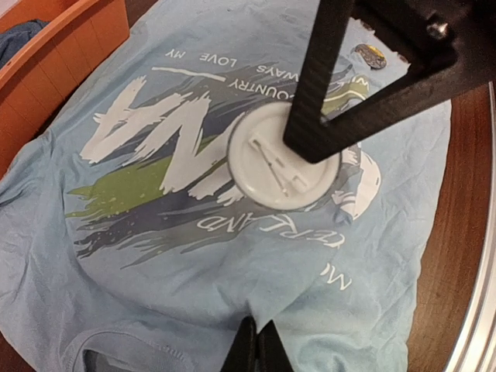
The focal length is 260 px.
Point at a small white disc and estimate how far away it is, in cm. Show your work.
Pixel: (271, 174)
Opposite edges: (240, 121), (316, 200)
Size in the image = sqrt((316 - 240)^2 + (200 - 121)^2) = 110 px
True size: about 4.1 cm
Distance = focal length * true size / size in the image = 260 * 4.1 / 110 = 9.7 cm
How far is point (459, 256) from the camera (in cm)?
18.4
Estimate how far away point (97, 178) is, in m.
0.214
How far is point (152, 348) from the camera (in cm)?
13.9
